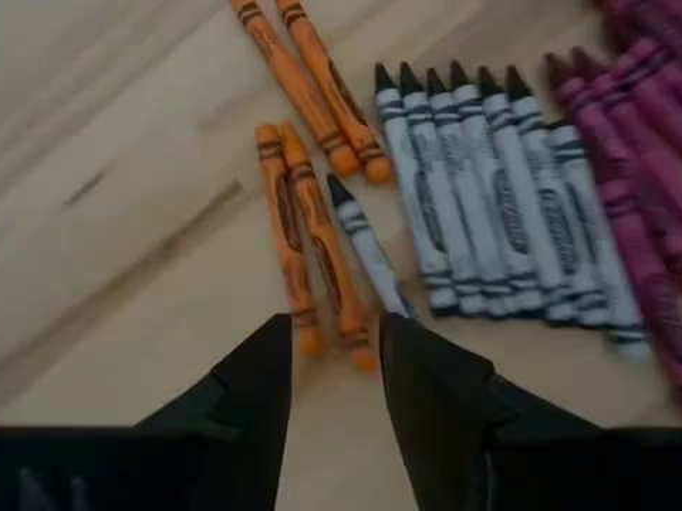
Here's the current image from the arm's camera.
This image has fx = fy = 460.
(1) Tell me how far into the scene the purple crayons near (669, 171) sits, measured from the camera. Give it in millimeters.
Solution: about 158 millimeters
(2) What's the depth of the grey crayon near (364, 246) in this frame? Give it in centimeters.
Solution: about 16.1 centimeters
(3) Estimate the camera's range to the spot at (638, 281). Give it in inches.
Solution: about 6.1 inches
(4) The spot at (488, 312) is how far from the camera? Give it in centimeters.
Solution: about 15.8 centimeters
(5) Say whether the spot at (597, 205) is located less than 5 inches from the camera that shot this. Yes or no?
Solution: no
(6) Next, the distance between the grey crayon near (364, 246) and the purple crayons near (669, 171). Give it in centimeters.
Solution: about 10.2 centimeters
